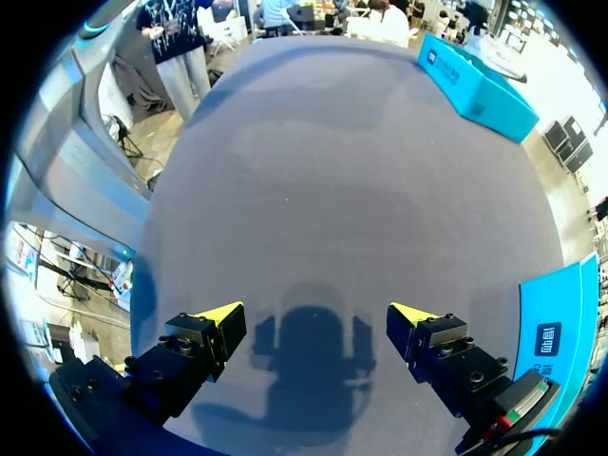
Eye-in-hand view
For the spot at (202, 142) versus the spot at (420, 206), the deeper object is the spot at (202, 142).
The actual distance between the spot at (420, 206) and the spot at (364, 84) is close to 33.1cm.
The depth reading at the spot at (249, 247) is 22.9cm.
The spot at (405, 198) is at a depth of 25.4cm.
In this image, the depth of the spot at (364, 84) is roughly 36.0cm.
